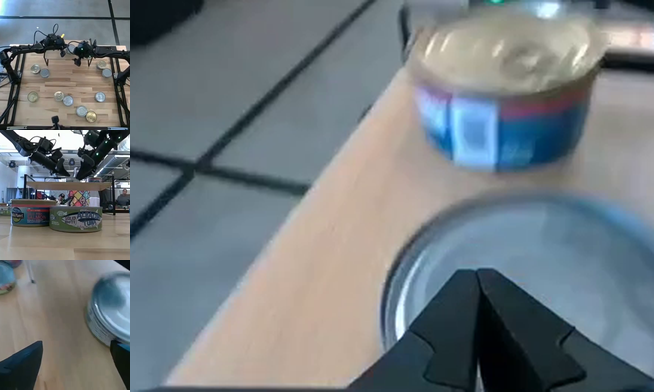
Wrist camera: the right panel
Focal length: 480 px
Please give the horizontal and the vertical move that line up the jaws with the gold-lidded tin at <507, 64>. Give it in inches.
Right 0.8 inches; up 1.7 inches
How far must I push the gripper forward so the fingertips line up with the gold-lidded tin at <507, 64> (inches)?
4.5 inches
